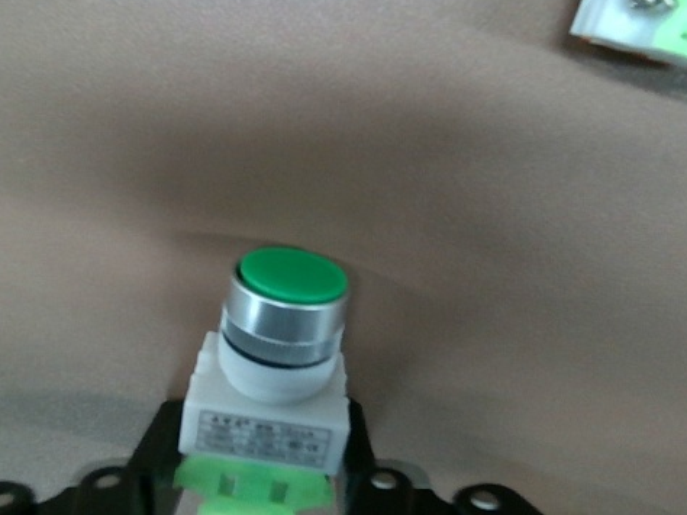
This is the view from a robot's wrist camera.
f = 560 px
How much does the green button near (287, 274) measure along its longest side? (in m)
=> I'd put the green button near (287, 274) at 0.026 m.
